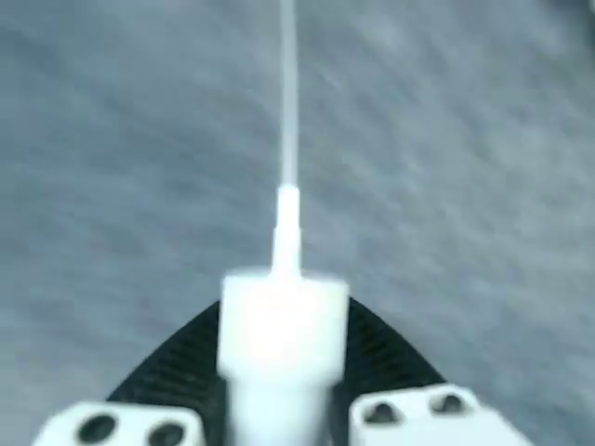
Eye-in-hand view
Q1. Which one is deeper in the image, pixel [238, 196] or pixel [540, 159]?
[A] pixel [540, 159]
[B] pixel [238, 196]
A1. [B]

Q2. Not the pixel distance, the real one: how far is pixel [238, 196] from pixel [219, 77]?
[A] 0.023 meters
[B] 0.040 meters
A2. [B]

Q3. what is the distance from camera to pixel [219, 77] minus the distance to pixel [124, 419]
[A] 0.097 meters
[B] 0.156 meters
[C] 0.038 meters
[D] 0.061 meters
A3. [D]

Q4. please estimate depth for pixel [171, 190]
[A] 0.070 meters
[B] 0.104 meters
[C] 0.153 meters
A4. [C]

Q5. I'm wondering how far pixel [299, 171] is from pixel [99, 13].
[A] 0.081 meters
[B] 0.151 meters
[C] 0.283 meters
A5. [A]

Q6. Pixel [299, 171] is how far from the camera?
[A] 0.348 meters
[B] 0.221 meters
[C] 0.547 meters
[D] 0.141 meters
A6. [D]

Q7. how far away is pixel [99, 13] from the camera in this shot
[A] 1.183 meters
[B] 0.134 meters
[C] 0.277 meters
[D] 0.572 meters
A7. [B]

